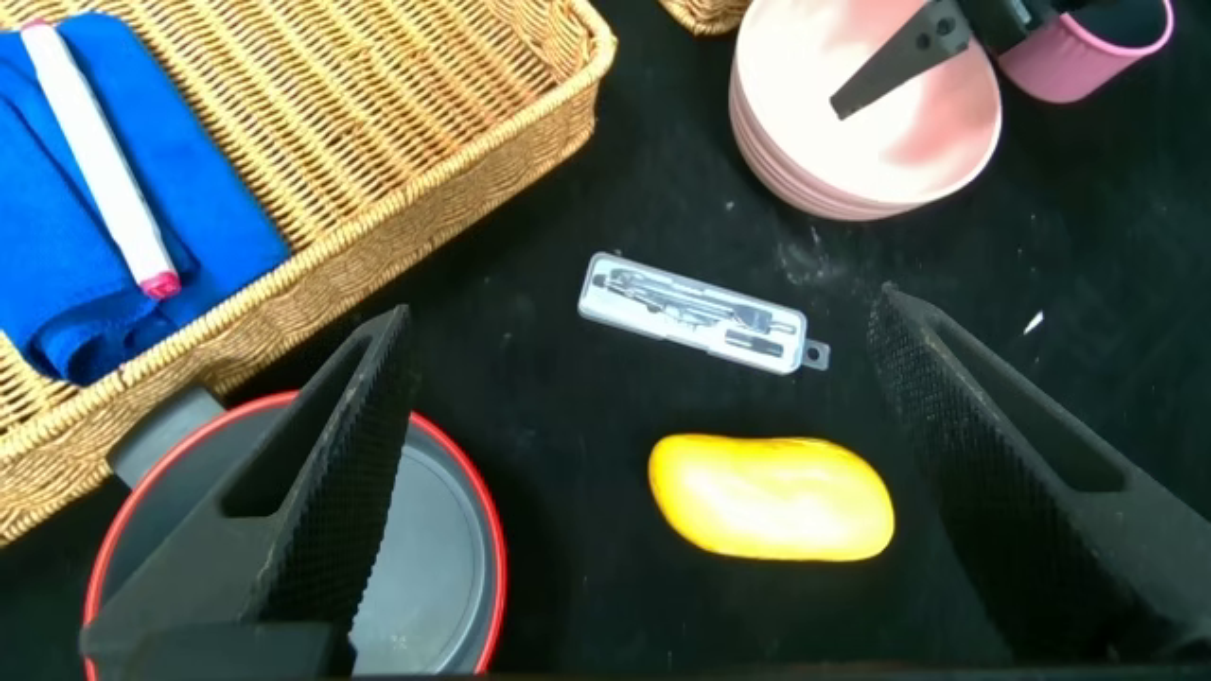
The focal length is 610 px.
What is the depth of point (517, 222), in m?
0.346
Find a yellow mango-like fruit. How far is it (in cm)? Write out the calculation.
Position in the image: (780, 500)
Endpoints: (656, 494), (890, 502)
Apparent span = sqrt((890 - 656)**2 + (502 - 494)**2) = 234 px
True span ~ 11.1 cm
Depth = focal length * true span / apparent span = 610 * 11.1 / 234 = 28.9 cm
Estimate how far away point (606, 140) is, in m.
0.370
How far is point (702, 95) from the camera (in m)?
0.390
